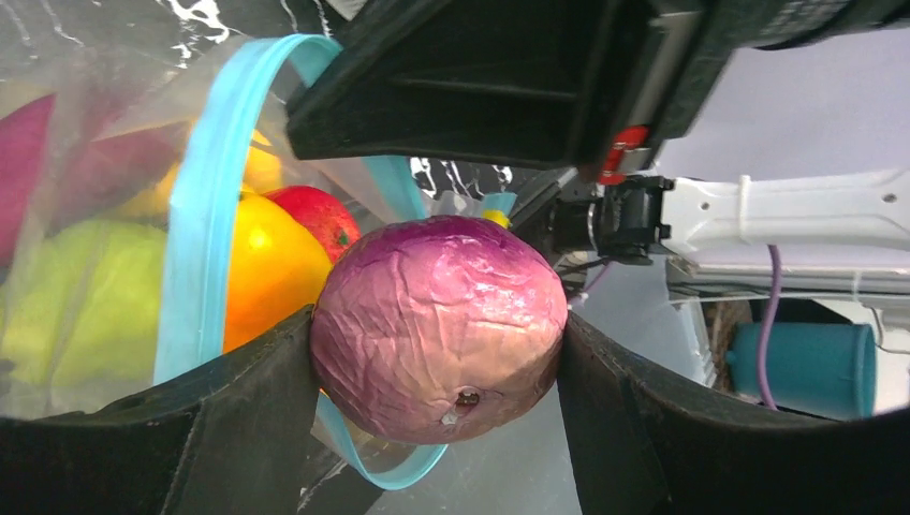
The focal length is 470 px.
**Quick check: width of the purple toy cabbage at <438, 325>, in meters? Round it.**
0.07 meters

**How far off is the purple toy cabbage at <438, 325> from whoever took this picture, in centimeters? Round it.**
11 centimeters

